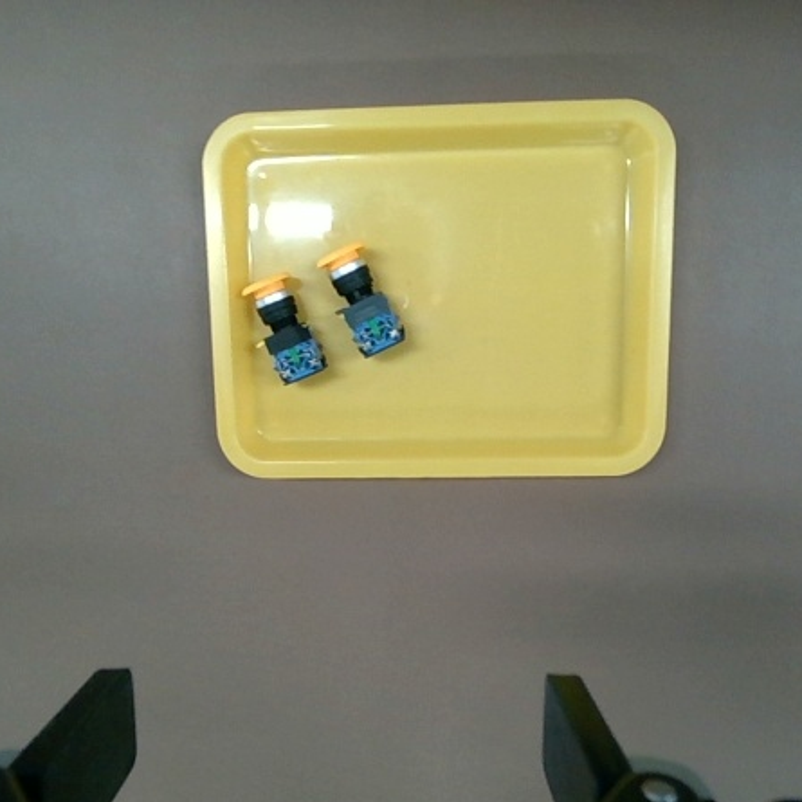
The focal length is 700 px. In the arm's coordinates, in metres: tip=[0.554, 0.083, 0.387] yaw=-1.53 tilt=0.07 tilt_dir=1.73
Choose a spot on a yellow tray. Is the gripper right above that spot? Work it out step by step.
Yellow tray: at (514, 224)
Where the gripper would land: (409, 451)
Gap right in the image ~ 0.081 m
Gap up in the image ~ 0.170 m
Image right, in the arm's axes = (cos(yaw), sin(yaw)) = (cos(-1.53), sin(-1.53)) = (0.041, -0.999)
Image up, in the arm's axes = (-sin(yaw), cos(yaw)) = (0.999, 0.041)
Move = gap right * image right + gap up * image up = 0.081 * (0.041, -0.999) + 0.170 * (0.999, 0.041) = (0.173, -0.074) m
Target = tip + move = (0.554, 0.083) + (0.173, -0.074) = (0.727, 0.009) m
Length of the move = sqrt(0.173**2 + (-0.074)**2) = 0.188 m
Lined up (within 0.02 m)? 0.188 >= 0.02, so no
